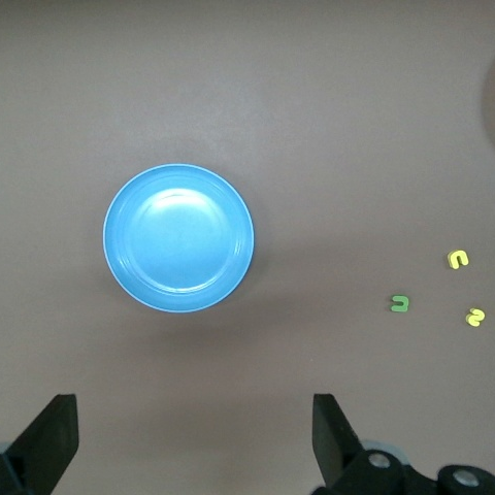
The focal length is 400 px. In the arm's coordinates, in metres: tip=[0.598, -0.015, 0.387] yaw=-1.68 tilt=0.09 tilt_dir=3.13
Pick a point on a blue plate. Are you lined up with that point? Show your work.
Blue plate: pixel (178, 226)
Going straight down, the gripper lands at: (211, 246)
Gap right in the picture ≈ -0.043 m
Gap up in the picture ≈ 0.028 m
Picture right, in the arm's axes = (cos(yaw), sin(yaw)) = (cos(-1.68), sin(-1.68)) = (-0.109, -0.994)
Picture up, in the arm's axes = (-sin(yaw), cos(yaw)) = (0.994, -0.109)
Move = gap right · picture right + gap up · picture up = -0.043 · (-0.109, -0.994) + 0.028 · (0.994, -0.109) = (0.033, 0.040) m
Goal = tip + move = (0.598, -0.015) + (0.033, 0.040) = (0.631, 0.025) m
Distance to move = √(0.033² + 0.040²) = 0.052 m
Lined up (within 0.02 m)? 0.052 ≥ 0.02, so no
